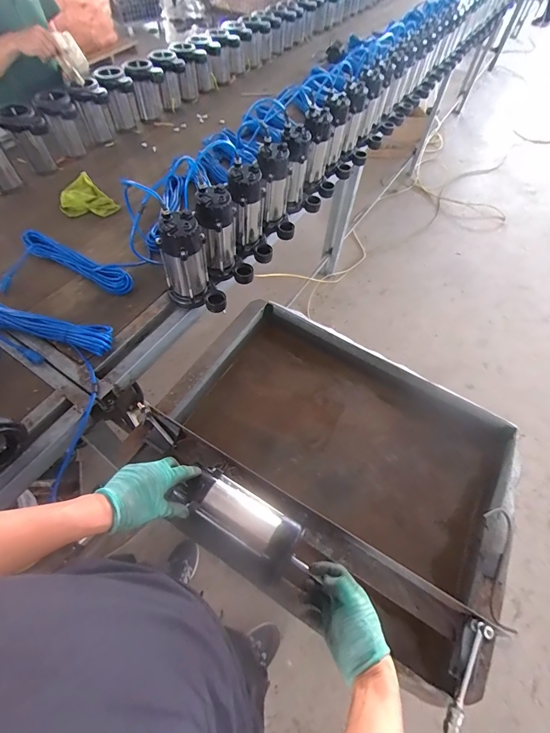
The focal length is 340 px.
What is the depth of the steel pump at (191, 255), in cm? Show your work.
Edge pixels: (176, 211), (211, 312)
Real size ≈ 26.5 cm
Size in pixels = √((211 - 176)² + (312 - 211)²) = 107 px
Distance = focal length × real size / size in pixels = 340 × 26.5 / 107 = 84.2 cm
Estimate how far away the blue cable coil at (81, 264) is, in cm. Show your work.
Edge pixels: (22, 234), (132, 288)
Real size ≈ 35.2 cm
Size in pixels = √((132 - 22)² + (288 - 234)²) = 123 px
Distance = focal length × real size / size in pixels = 340 × 35.2 / 123 = 97.3 cm
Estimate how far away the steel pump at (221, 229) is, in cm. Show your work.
Edge pixels: (211, 186), (241, 284)
Real size ≈ 27.8 cm
Size in pixels = √((241 - 211)² + (284 - 186)²) = 102 px
Distance = focal length × real size / size in pixels = 340 × 27.8 / 102 = 92.7 cm
